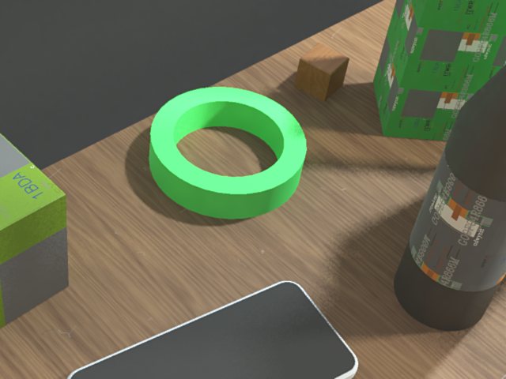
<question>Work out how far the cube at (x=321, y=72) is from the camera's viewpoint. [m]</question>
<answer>That's 0.663 m.</answer>
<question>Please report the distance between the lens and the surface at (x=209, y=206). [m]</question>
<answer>Approximately 0.575 m.</answer>
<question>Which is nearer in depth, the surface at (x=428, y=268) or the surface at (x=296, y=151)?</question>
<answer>The surface at (x=428, y=268), I think.</answer>
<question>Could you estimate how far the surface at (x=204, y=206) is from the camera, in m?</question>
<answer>Roughly 0.576 m from the viewpoint.</answer>
